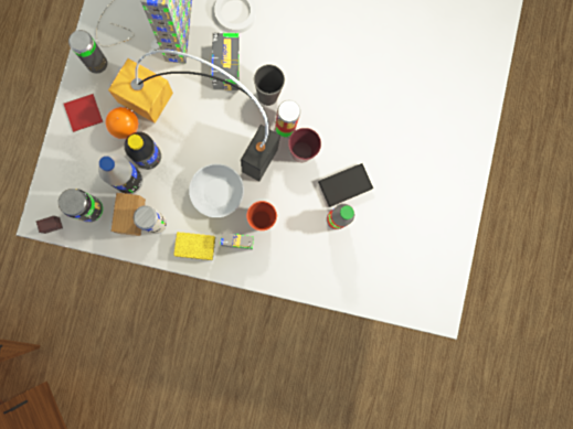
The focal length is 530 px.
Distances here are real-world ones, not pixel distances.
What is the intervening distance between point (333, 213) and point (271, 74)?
36.8 cm

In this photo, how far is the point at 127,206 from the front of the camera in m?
1.21

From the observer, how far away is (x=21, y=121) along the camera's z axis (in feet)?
7.33

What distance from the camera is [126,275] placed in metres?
2.19

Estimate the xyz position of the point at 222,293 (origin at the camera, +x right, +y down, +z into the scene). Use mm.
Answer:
(-267, 332, 2207)

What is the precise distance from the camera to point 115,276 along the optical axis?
7.176ft

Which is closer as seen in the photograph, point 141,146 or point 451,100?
point 141,146

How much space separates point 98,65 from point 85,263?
1.14 meters

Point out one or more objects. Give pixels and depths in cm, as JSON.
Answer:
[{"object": "bottle", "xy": [340, 216], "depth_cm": 117.8}, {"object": "cup", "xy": [262, 215], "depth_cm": 129.6}, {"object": "box", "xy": [346, 184], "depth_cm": 129.5}]

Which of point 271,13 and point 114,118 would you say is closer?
point 114,118

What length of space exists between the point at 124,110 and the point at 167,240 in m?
0.32

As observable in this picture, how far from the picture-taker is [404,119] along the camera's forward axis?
1350 millimetres

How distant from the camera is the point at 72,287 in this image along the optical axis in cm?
217.1

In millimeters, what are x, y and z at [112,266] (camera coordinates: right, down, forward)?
(-725, 216, 2191)

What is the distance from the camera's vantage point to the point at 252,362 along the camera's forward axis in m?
2.18

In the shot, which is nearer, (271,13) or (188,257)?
(188,257)

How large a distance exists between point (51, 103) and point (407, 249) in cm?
169.9

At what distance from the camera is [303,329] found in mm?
2212
